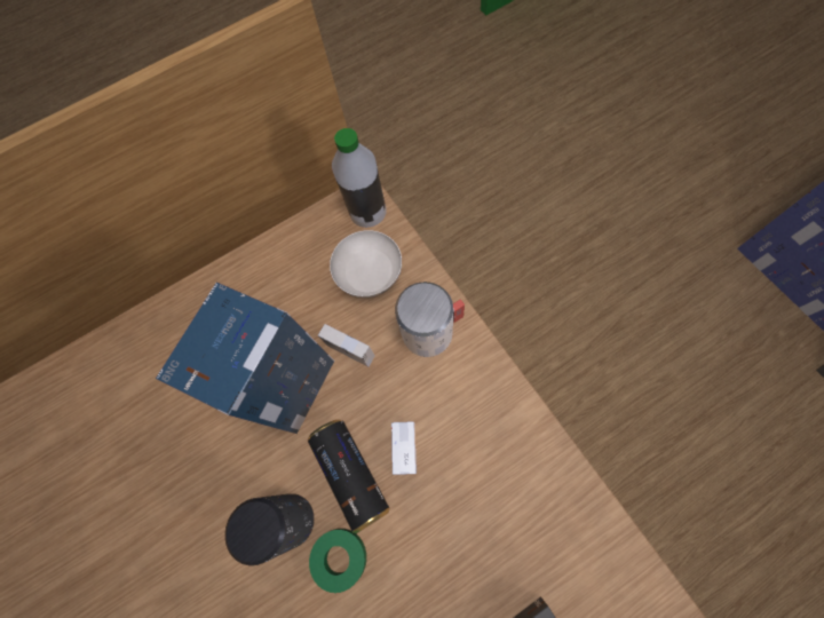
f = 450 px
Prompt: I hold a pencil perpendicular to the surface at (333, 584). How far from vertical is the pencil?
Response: 0°

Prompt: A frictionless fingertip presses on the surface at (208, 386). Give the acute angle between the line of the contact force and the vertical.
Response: 0°

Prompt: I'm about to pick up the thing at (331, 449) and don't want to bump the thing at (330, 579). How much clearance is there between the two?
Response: 5 mm

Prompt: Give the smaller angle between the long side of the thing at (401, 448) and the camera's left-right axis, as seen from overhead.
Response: 88°

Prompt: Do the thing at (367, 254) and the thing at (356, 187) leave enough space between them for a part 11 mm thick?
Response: Yes

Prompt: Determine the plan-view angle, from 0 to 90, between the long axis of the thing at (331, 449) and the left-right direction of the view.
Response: 59°

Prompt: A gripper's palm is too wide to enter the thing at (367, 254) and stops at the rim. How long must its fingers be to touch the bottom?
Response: 29 mm

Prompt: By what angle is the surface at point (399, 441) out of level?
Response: 0°

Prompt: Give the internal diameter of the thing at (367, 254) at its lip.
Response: 107 mm

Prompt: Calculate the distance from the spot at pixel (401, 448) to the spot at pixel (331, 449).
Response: 91 mm

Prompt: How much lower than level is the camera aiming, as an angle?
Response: 69°

